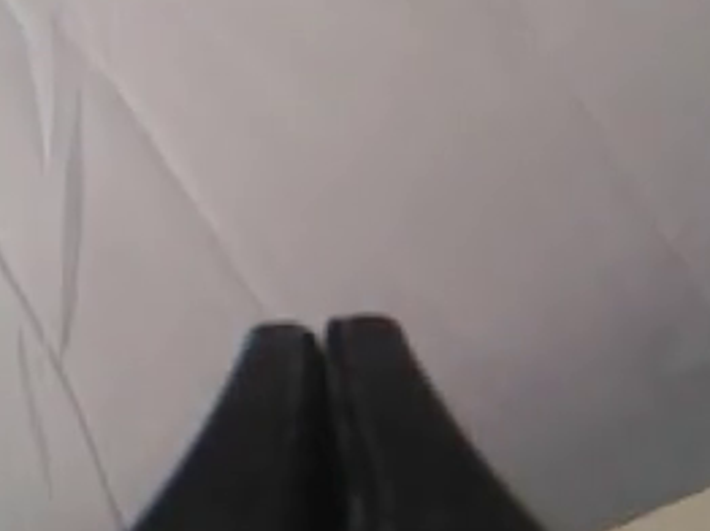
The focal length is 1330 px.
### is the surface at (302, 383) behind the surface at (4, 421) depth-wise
No

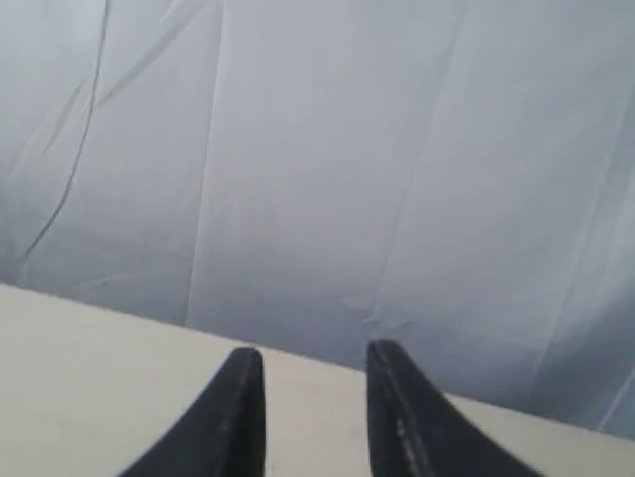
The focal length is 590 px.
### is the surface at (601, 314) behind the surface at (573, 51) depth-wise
Yes

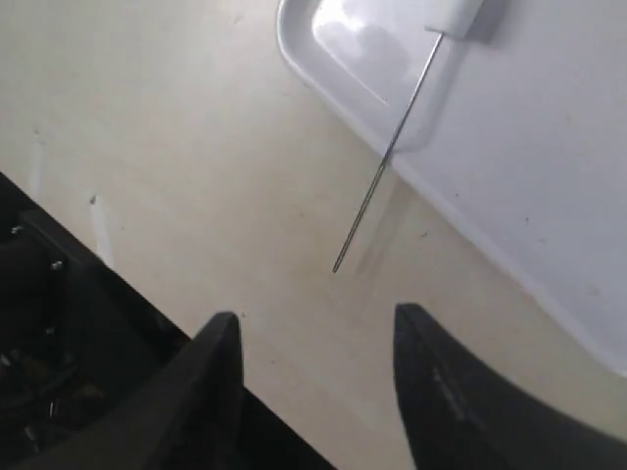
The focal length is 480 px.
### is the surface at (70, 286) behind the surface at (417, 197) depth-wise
Yes

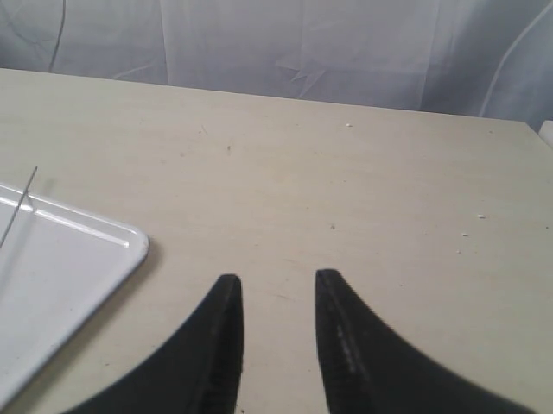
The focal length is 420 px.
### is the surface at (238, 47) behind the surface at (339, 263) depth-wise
Yes

